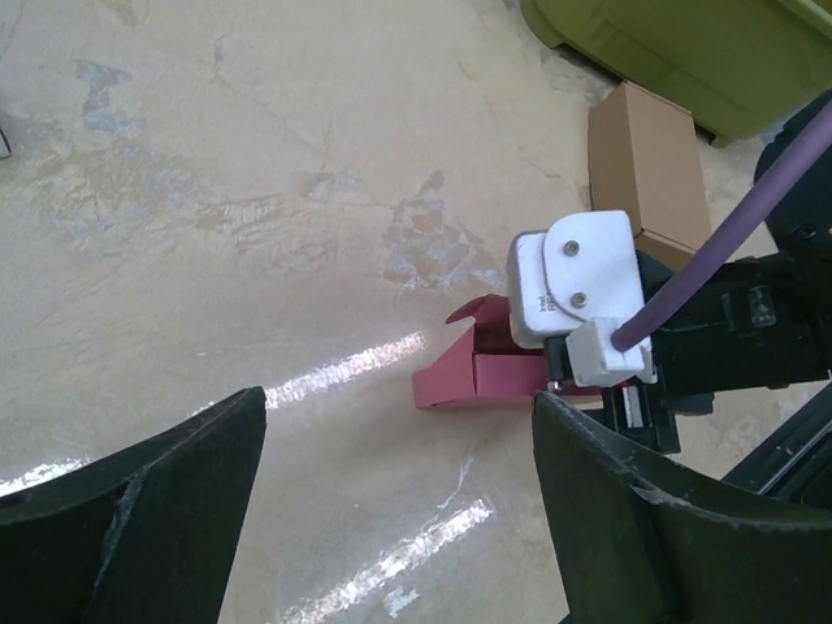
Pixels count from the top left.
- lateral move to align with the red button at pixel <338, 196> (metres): Not visible
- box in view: YES
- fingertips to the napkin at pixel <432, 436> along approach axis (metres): Not in view
